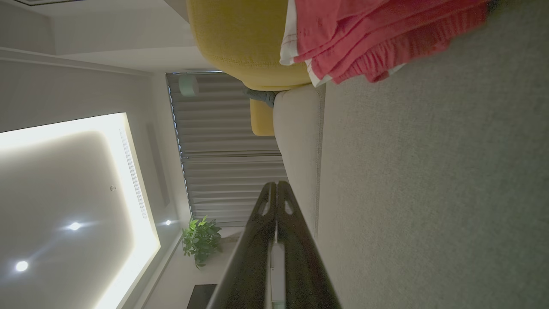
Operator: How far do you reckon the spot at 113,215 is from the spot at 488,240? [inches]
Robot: 130.3 in
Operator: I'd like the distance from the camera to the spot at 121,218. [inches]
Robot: 106.8 in
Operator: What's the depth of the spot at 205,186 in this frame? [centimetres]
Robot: 420.3 cm
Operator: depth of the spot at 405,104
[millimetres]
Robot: 164 mm
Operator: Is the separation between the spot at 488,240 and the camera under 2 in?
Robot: nope
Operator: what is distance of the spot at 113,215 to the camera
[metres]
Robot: 2.585 m
